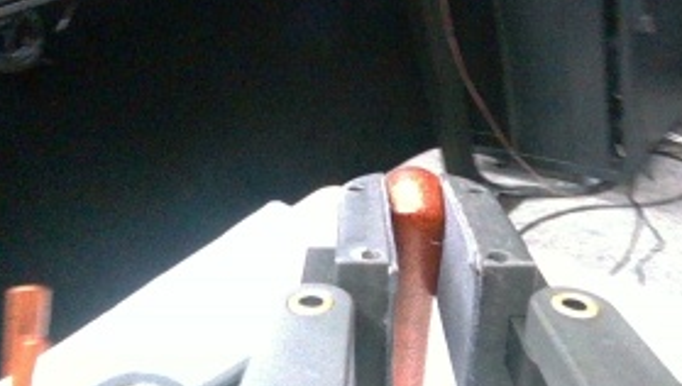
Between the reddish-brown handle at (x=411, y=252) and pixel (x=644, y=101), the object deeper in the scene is pixel (x=644, y=101).
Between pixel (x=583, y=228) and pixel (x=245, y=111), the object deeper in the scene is pixel (x=583, y=228).
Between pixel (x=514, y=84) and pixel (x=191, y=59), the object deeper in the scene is pixel (x=514, y=84).
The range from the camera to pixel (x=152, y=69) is 1.12 m.
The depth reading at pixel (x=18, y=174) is 1.01 m.
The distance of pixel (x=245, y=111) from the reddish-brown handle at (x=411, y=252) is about 1.22 m.
